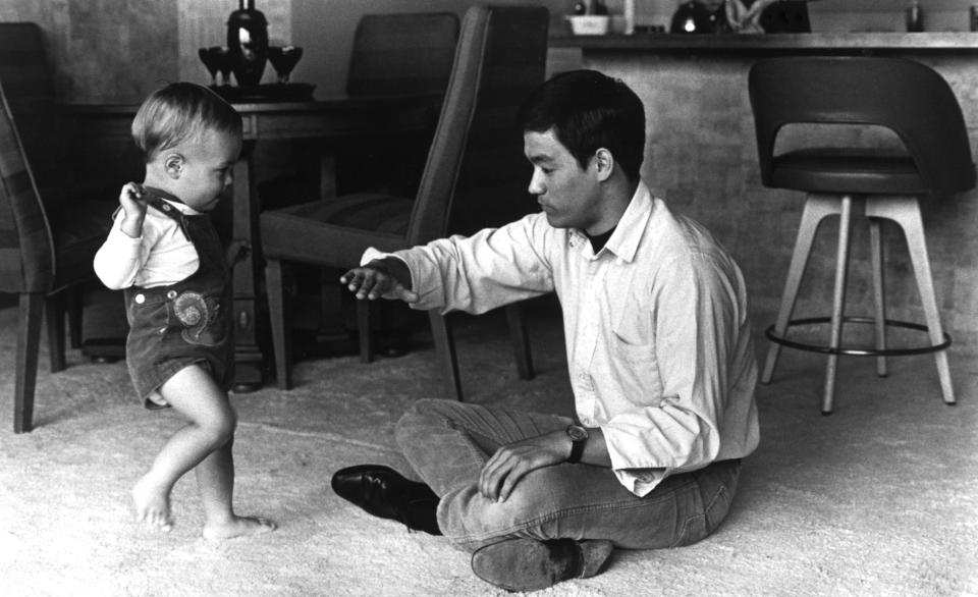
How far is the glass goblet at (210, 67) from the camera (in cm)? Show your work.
Edge pixels: (206, 47), (212, 85)
Physical size ≈ 10.8 cm
Size in pixels = √((212 - 206)² + (85 - 47)²) = 38 px
Focal length ≈ 1270 px
Distance from the camera = focal length × physical size / size in pixels = 1270 × 10.8 / 38 = 360.9 cm
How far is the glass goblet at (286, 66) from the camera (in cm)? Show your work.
Edge pixels: (284, 46), (284, 83)
Physical size ≈ 11.2 cm
Size in pixels = 83 - 46 = 37 px
Distance from the camera = focal length × physical size / size in pixels = 1270 × 11.2 / 37 = 384.4 cm
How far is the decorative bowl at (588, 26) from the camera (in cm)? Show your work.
Edge pixels: (569, 25), (610, 25)
Physical size ≈ 14.2 cm
Size in pixels = 610 - 569 = 41 px
Distance from the camera = focal length × physical size / size in pixels = 1270 × 14.2 / 41 = 439.9 cm
